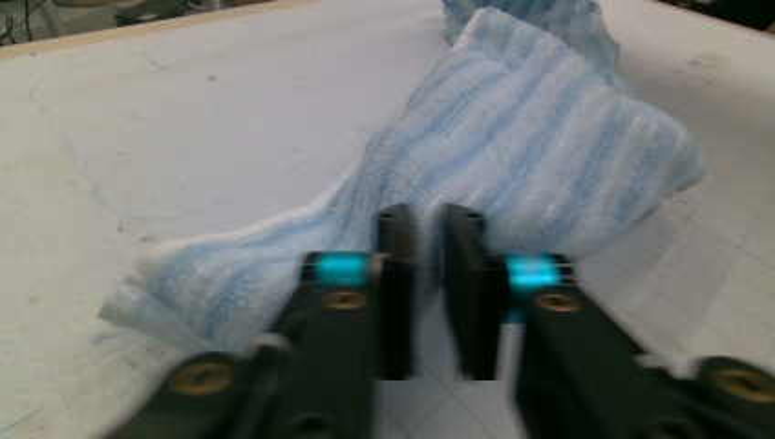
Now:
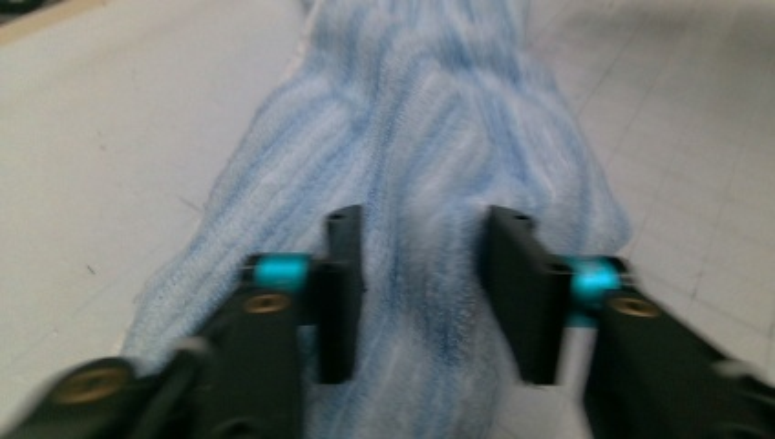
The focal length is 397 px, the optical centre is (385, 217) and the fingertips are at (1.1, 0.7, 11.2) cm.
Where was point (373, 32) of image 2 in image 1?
[523, 33]
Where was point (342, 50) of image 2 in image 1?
[498, 39]
